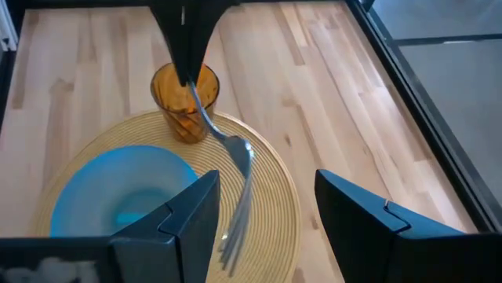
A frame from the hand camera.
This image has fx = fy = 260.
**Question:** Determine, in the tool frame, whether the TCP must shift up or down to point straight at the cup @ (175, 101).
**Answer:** Down.

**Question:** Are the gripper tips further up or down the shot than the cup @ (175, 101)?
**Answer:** Down.

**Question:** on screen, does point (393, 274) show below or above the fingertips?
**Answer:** Below.

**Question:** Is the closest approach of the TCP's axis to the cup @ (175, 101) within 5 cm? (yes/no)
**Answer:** No.

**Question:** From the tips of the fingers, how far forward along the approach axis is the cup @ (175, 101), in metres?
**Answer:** 0.277 m.

